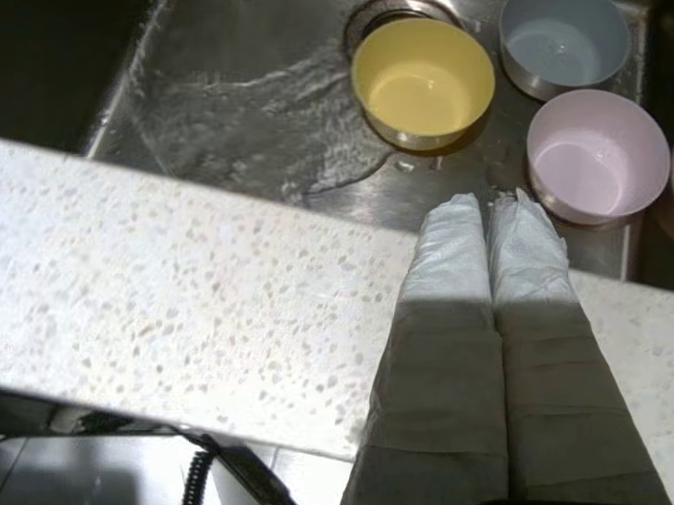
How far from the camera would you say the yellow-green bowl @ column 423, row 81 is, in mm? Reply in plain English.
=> Roughly 493 millimeters.
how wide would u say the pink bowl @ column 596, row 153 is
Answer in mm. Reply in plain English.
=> It's about 105 millimeters across.
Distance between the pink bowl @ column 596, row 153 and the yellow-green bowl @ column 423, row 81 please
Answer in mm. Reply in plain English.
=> Best guess: 153 millimeters.
